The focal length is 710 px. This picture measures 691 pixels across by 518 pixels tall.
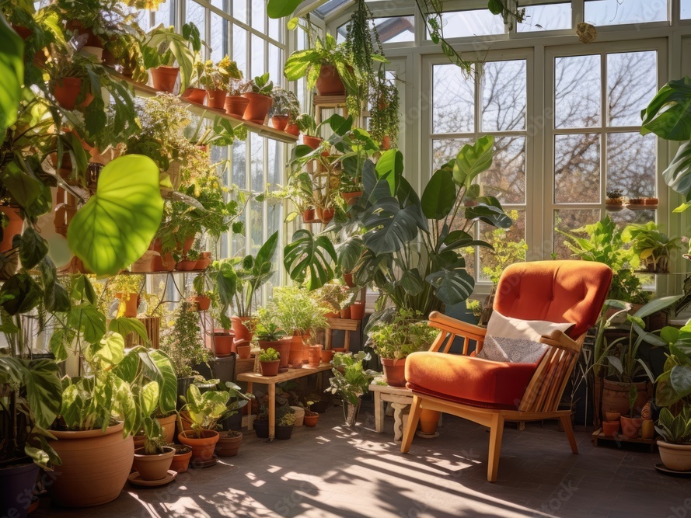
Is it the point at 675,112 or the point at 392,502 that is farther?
the point at 675,112

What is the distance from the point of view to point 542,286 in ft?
13.6

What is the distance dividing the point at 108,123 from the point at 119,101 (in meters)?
0.13

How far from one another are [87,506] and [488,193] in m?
3.57

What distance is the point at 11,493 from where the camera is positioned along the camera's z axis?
8.21ft

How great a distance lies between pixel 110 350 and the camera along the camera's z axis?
9.78 ft

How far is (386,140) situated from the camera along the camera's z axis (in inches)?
208

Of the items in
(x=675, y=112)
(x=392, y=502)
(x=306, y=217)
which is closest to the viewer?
(x=392, y=502)

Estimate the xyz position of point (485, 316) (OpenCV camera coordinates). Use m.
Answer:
(0.95, 0.39, 4.86)

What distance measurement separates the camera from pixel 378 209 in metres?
4.39

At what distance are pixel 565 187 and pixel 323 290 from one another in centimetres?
192

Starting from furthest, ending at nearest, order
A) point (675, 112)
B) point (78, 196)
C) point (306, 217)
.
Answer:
point (306, 217), point (675, 112), point (78, 196)

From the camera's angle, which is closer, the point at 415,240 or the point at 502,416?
the point at 502,416

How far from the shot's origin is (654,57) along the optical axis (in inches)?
198

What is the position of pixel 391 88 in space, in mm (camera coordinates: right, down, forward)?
(331, -1236, 5152)

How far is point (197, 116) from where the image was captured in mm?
4140

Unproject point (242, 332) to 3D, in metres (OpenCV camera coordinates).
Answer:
(-0.66, 0.47, 4.58)

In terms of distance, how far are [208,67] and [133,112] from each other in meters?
1.39

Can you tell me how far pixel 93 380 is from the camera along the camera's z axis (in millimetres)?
3075

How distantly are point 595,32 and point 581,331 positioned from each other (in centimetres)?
239

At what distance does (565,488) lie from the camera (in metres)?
3.38

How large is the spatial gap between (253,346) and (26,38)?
2738mm
